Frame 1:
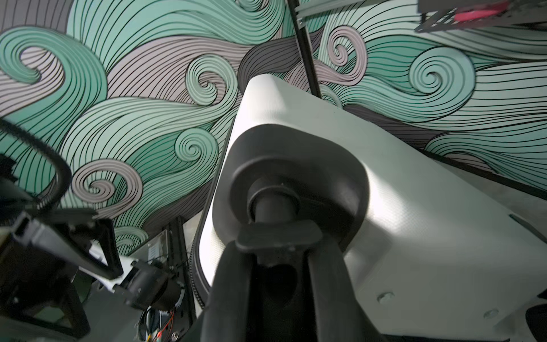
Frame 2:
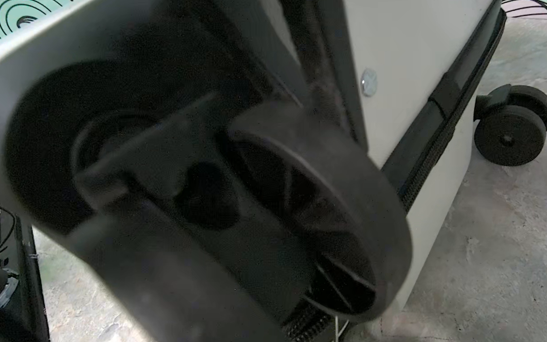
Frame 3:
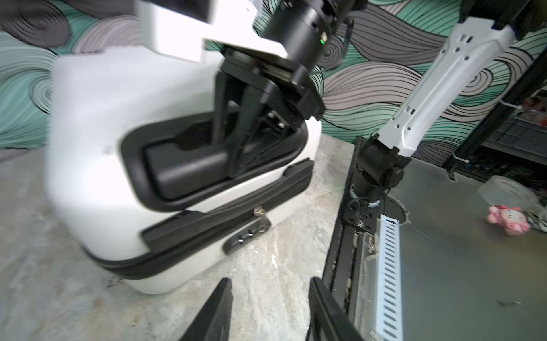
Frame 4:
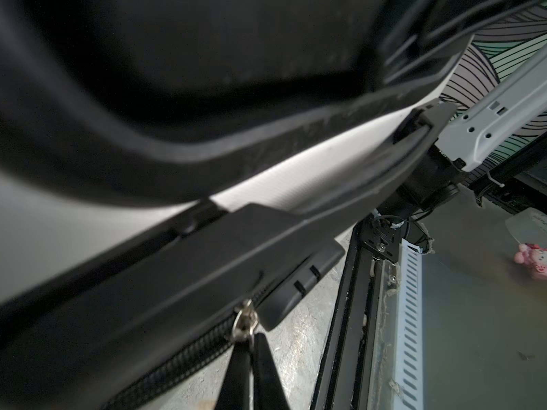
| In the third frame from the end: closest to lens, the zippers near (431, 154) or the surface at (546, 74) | The zippers near (431, 154) |
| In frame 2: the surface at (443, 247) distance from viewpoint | 230 mm |
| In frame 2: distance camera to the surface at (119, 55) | 80 mm |
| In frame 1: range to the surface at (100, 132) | 529 mm |
